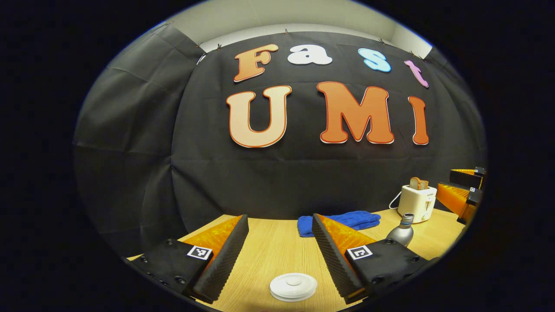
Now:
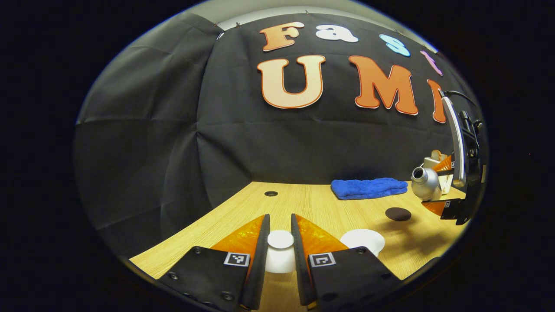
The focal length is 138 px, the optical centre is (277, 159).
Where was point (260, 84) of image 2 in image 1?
[228, 120]
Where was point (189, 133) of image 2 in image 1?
[164, 165]
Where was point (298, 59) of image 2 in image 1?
[264, 91]
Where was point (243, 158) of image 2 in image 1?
[212, 192]
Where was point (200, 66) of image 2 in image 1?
[176, 97]
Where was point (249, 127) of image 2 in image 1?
[217, 164]
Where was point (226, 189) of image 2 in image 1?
[198, 220]
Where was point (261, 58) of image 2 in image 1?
[232, 90]
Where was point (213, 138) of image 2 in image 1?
[186, 172]
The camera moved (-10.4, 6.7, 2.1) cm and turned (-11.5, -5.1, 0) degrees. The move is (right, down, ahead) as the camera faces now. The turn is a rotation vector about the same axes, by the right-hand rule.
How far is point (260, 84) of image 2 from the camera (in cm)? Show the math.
In image 1: (228, 120)
Lens distortion: too large to triangulate
Estimated depth ≈ 56.7 cm
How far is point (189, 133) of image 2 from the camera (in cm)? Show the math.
In image 1: (164, 165)
Lens distortion: too large to triangulate
Estimated depth ≈ 55.5 cm
